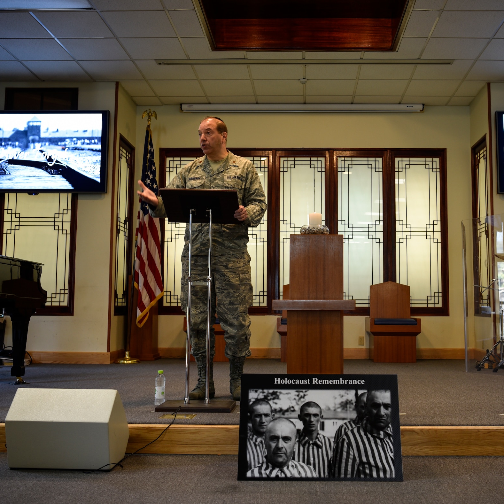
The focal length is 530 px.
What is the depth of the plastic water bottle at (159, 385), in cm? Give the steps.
Opposite edges: (160, 370), (159, 405)
Actual span ≈ 20.4 cm
Apparent span = √((160 − 159)² + (405 − 370)²) = 35 px
Distance from the camera = focal length × actual span / apparent span = 530 × 20.4 / 35 = 308.9 cm
